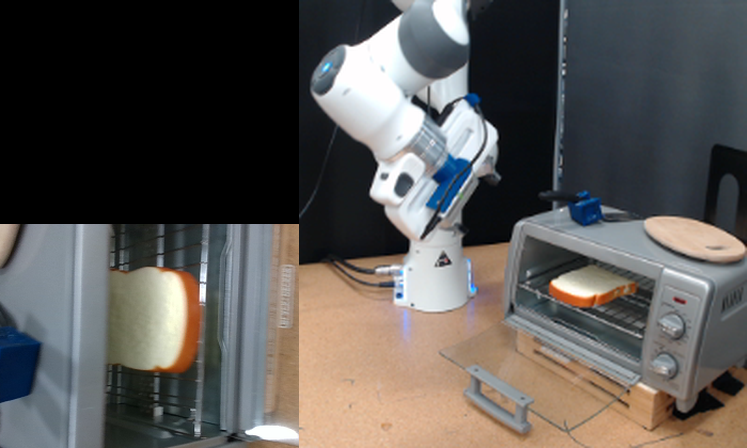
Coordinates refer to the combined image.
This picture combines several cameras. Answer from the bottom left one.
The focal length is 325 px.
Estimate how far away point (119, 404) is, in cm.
46.7
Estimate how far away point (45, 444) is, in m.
0.27
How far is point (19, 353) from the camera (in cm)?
25.8
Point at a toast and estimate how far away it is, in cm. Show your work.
Location: (154, 320)
Opposite edges: (154, 267), (154, 371)
Size in pixels = 371 - 267 = 104 px
Physical size: about 10.0 cm
Depth = focal length * physical size / size in pixels = 325 * 10.0 / 104 = 31.2 cm
